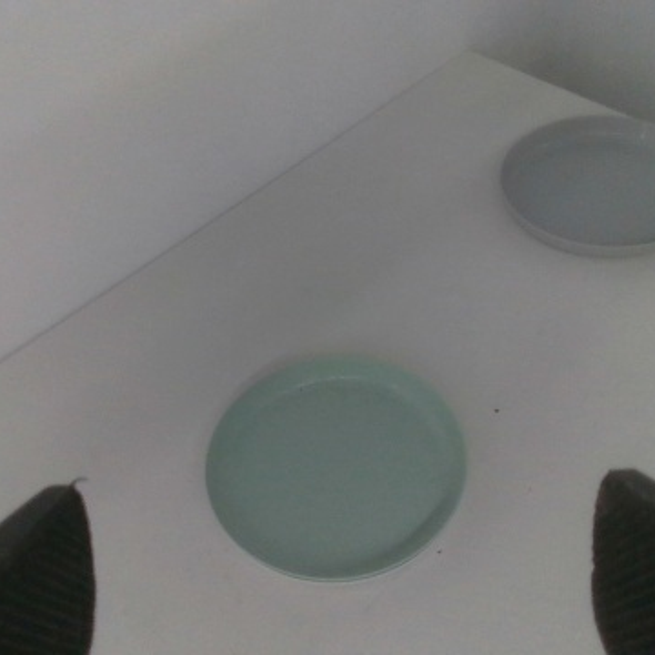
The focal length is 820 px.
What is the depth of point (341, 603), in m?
0.538
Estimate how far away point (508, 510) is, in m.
0.565
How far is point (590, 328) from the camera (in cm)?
65.2
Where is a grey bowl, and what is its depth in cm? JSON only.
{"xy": [606, 186], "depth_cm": 74.3}
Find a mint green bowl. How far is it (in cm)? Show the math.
Pixel: (337, 466)
Opposite edges: (251, 551), (421, 382)
Apparent size = sqrt((421 - 251)^2 + (551 - 382)^2) = 240 px
Physical size ≈ 18.0 cm
Depth = focal length * physical size / apparent size = 820 * 18.0 / 240 = 61.5 cm
